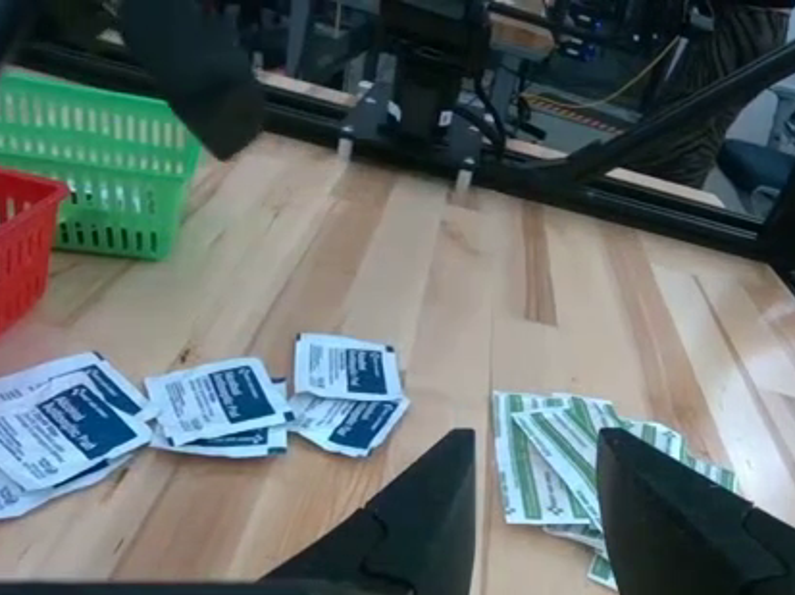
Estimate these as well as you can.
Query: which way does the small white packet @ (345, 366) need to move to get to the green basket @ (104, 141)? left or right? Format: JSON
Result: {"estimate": "left"}
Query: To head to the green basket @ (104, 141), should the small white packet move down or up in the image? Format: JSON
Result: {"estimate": "up"}
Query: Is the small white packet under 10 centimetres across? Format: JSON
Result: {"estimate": true}
